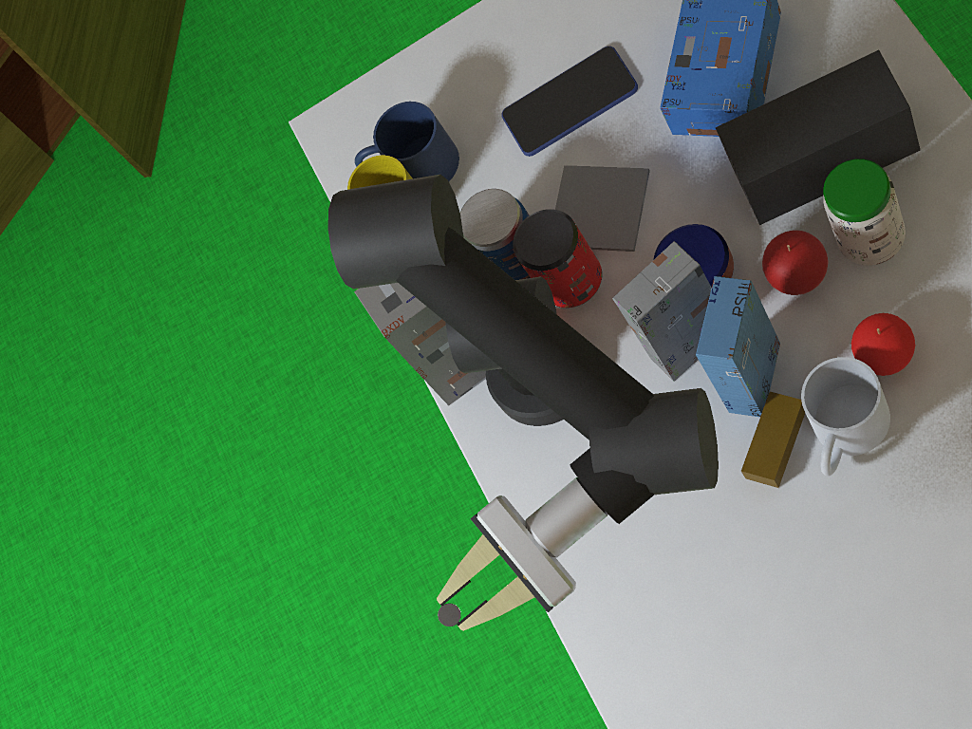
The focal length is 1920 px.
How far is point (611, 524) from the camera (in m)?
2.065
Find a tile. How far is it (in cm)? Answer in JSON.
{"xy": [605, 204], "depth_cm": 220.8}
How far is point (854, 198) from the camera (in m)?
1.986
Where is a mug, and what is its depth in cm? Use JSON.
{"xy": [845, 409], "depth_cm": 202.7}
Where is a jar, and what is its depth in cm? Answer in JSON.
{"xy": [864, 212], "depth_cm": 197.7}
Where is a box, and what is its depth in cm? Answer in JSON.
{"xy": [719, 63], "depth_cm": 216.3}
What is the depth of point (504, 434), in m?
2.146
